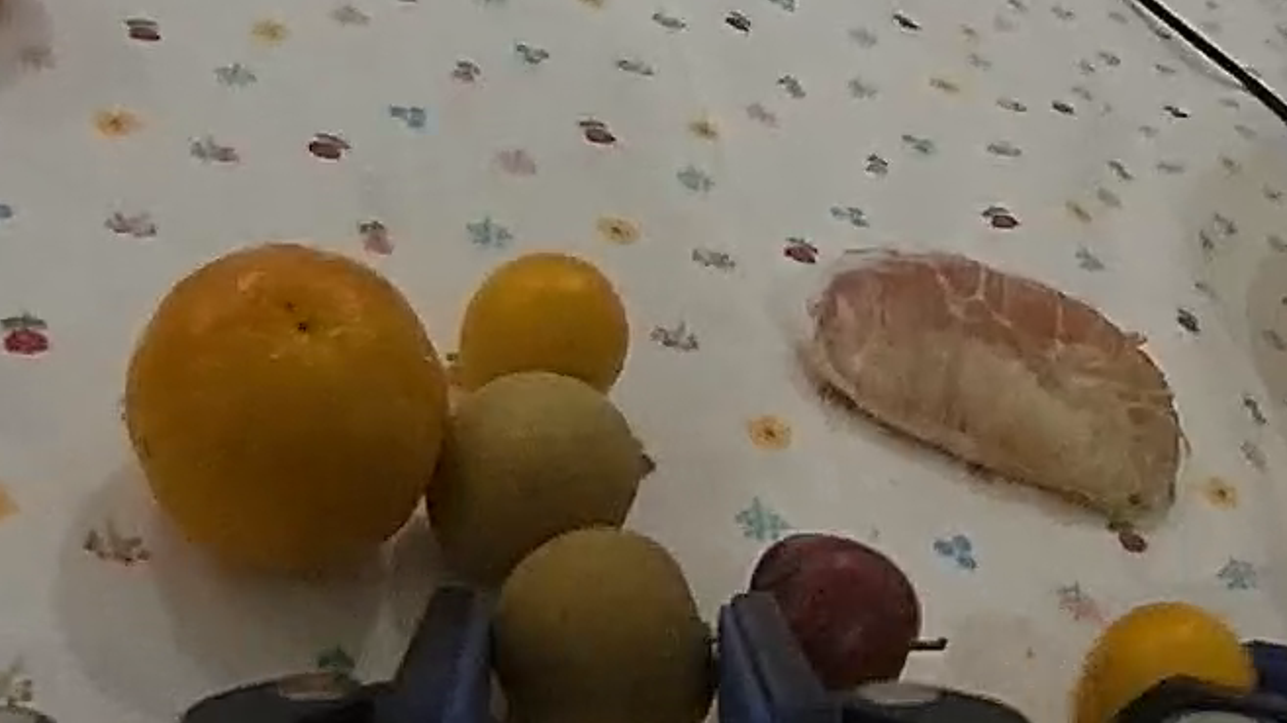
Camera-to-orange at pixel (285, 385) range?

roughly 15.9 centimetres

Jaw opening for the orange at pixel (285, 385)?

roughly 3.7 centimetres

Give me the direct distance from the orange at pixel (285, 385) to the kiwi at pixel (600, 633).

roughly 4.4 centimetres

